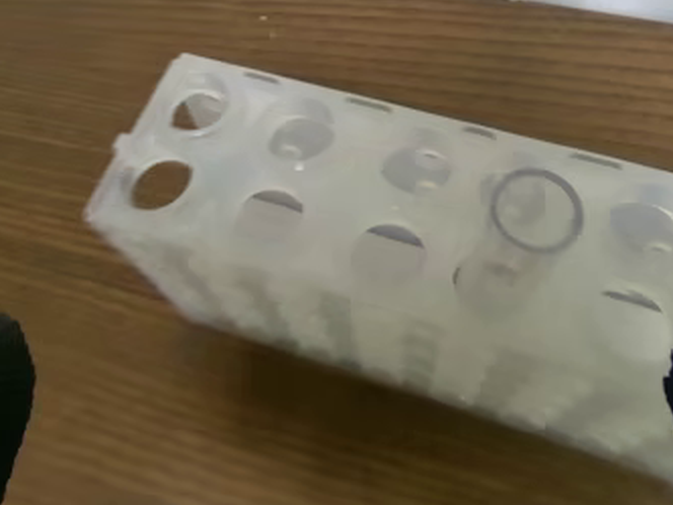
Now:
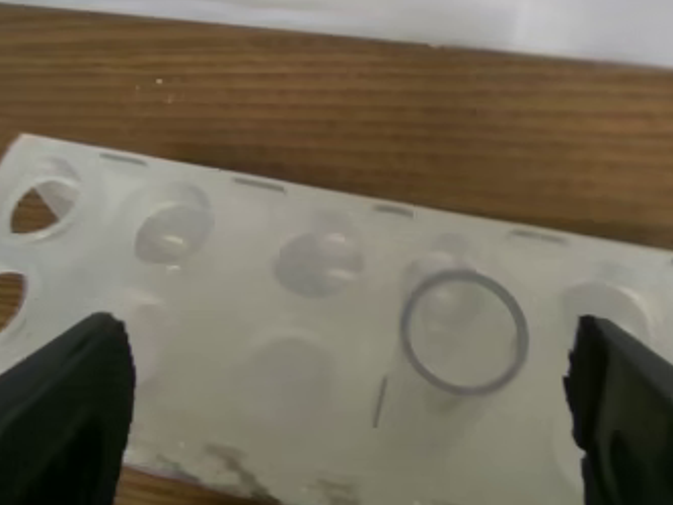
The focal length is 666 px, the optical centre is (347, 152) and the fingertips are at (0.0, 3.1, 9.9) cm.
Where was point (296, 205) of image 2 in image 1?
[400, 123]
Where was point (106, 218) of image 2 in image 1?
[248, 123]
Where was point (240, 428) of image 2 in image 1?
[353, 285]
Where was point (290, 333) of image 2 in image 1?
[393, 219]
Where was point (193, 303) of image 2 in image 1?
[315, 193]
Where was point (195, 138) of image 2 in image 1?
[295, 70]
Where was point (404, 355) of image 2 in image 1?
[490, 221]
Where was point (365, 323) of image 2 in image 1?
[452, 215]
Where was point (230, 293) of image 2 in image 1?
[344, 187]
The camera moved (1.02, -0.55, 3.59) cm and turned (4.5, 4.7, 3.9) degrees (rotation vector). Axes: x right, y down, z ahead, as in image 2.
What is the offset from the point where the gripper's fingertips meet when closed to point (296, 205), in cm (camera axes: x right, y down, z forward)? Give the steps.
Same point in image 1: (400, 123)
Lens distortion: small
With the camera's turn undone = (400, 123) rotated by (-4.5, -4.7, -3.9) degrees = (345, 174)
Shift in x = 345 - 296 = 49 px
Pixels from centre = 345 - 347 = -2 px
Depth = (focal length * move right - pixels from centre * move ahead) / shift = (666 * 1.02 - (-2) * 3.59) / 49 = (679.32 - (-7.18)) / 49 = 686.5 / 49 = 14.0 cm
Right of the camera = (x - centre x) * depth / focal length = (296 - 347) * 14.0 / 666 = -1.1 cm
Down from the camera = (y - centre y) * depth / focal length = (205 - 152) * 14.0 / 666 = 1.1 cm
From the fingertips = (right, down, depth) - fingertips = (-1.1, 1.1, 14.0) - (0.0, 3.1, 9.9) = (-1.1, -2.0, 4.1) cm
Would the fingertips close on that exact spot? no
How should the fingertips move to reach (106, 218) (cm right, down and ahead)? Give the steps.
Same point in image 1: (248, 123)
Lens distortion: small
With the camera's turn undone = (248, 123) rotated by (-4.5, -4.7, -3.9) degrees = (191, 184)
Shift in x = 191 - 106 = 85 px
Pixels from centre = 191 - 347 = -156 px
Depth = (focal length * move right - pixels from centre * move ahead) / shift = (666 * 1.02 - (-156) * 3.59) / 85 = (679.32 - (-560.04)) / 85 = 1239.36 / 85 = 14.6 cm
Right of the camera = (x - centre x) * depth / focal length = (106 - 347) * 14.6 / 666 = -5.3 cm
Down from the camera = (y - centre y) * depth / focal length = (218 - 152) * 14.6 / 666 = 1.4 cm
From the fingertips = (right, down, depth) - fingertips = (-5.3, 1.4, 14.6) - (0.0, 3.1, 9.9) = (-5.3, -1.7, 4.7) cm
Would the fingertips close on that exact spot? no
